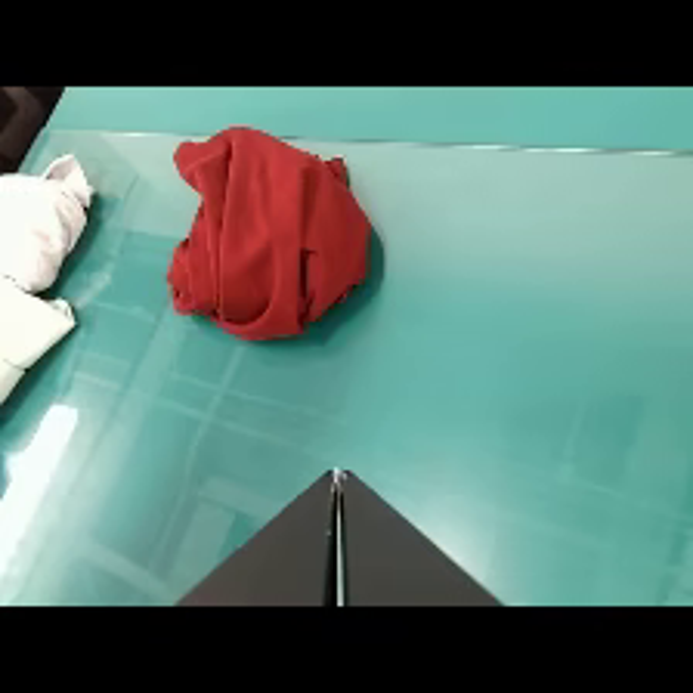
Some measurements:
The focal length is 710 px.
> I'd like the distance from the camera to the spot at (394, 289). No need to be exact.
About 63 cm.
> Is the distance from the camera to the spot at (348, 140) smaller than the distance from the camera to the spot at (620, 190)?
no
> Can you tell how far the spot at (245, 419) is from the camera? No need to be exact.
Somewhere near 65 cm.
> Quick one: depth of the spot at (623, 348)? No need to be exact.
It's roughly 52 cm from the lens.
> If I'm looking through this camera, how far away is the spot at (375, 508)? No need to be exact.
Approximately 14 cm.
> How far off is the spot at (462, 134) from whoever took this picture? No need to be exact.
66 cm or so.
